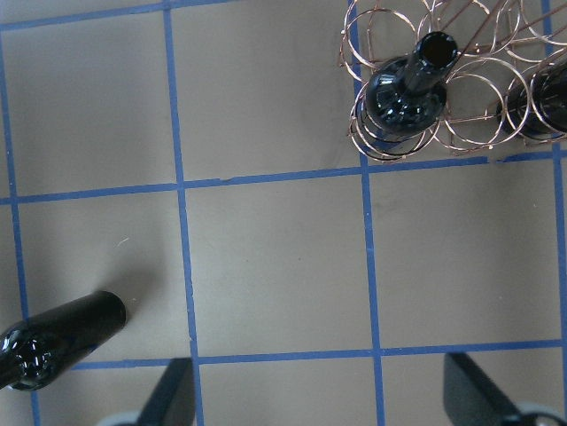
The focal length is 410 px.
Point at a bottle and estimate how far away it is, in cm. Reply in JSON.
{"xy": [42, 345], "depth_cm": 40.6}
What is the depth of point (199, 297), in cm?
55.4
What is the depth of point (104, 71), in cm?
55.0
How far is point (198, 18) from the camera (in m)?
0.537
